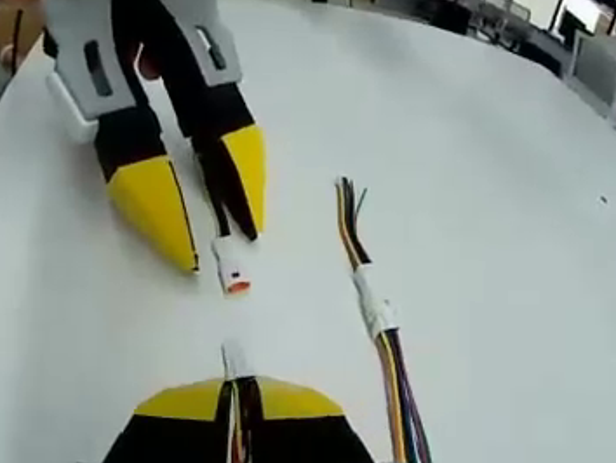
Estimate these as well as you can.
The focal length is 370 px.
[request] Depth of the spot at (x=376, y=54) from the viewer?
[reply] Looks like 413 mm.
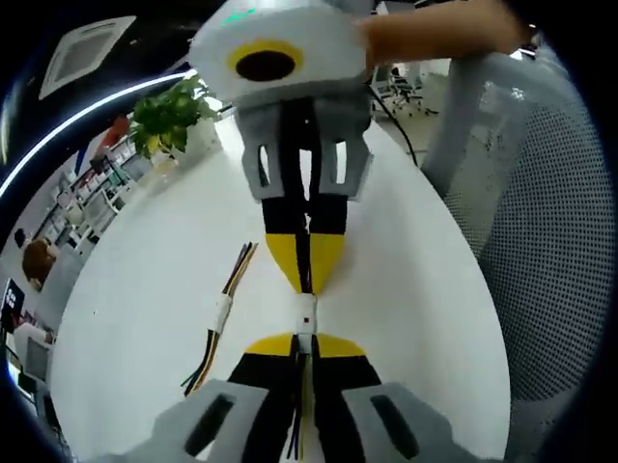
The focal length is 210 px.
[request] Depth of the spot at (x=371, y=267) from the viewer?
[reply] Looks like 147 mm.
